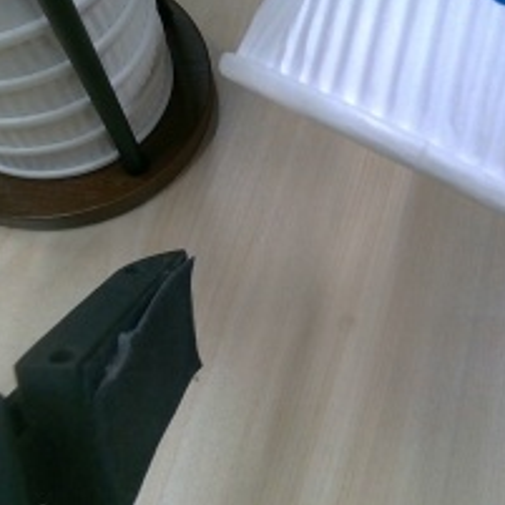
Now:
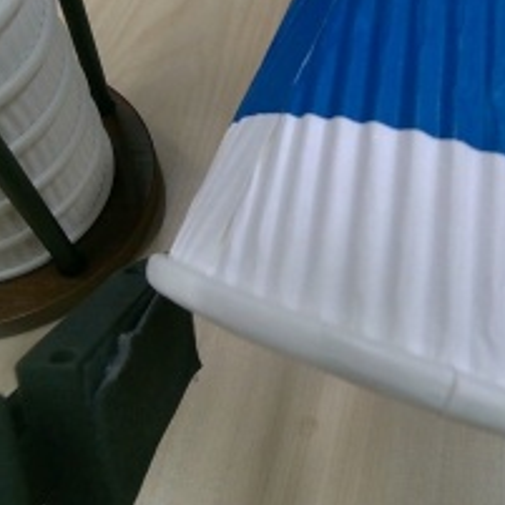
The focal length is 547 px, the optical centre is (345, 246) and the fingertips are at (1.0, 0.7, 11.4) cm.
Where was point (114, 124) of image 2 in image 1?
[172, 33]
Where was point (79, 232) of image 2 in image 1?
[143, 134]
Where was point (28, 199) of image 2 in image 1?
[106, 98]
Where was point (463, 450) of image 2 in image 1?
[484, 369]
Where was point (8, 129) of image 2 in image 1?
[91, 30]
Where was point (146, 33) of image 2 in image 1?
out of view
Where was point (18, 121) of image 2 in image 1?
[99, 23]
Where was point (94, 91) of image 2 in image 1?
out of view
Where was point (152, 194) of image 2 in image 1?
[206, 102]
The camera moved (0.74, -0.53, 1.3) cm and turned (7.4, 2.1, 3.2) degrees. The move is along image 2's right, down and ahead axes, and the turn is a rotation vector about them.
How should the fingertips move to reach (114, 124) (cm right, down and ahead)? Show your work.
Match in image 1: (172, 33)
Lens distortion: small
With the camera's turn undone = (172, 33) rotated by (-7.4, -2.1, -3.2) degrees = (148, 119)
Parallax in x = 148 - 114 = 34 px
Pixels from centre = 148 - 345 = -197 px
Depth = (focal length * move right - pixels from centre * move ahead) / parallax = (547 * 0.74 - (-197) * 1.3) / 34 = (404.78 - (-256.1)) / 34 = 660.88 / 34 = 19.4 cm
Right of the camera = (x - centre x) * depth / focal length = (114 - 345) * 19.4 / 547 = -8.2 cm
Down from the camera = (y - centre y) * depth / focal length = (124 - 246) * 19.4 / 547 = -4.3 cm
From the fingertips = (right, down, depth) - fingertips = (-8.2, -4.3, 19.4) - (1.0, 0.7, 11.4) = (-9.2, -5.0, 8.0) cm
Between the fingers? no
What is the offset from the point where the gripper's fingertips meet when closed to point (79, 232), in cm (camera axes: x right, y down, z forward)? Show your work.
Match in image 1: (143, 134)
Lens distortion: small
With the camera's turn undone = (143, 134) rotated by (-7.4, -2.1, -3.2) degrees = (119, 217)
Parallax in x = 119 - 79 = 40 px
Pixels from centre = 119 - 345 = -226 px
Depth = (focal length * move right - pixels from centre * move ahead) / parallax = (547 * 0.74 - (-226) * 1.3) / 40 = (404.78 - (-293.8)) / 40 = 698.58 / 40 = 17.5 cm
Right of the camera = (x - centre x) * depth / focal length = (79 - 345) * 17.5 / 547 = -8.5 cm
Down from the camera = (y - centre y) * depth / focal length = (232 - 246) * 17.5 / 547 = -0.4 cm
From the fingertips = (right, down, depth) - fingertips = (-8.5, -0.4, 17.5) - (1.0, 0.7, 11.4) = (-9.5, -1.1, 6.1) cm
Between the fingers? no
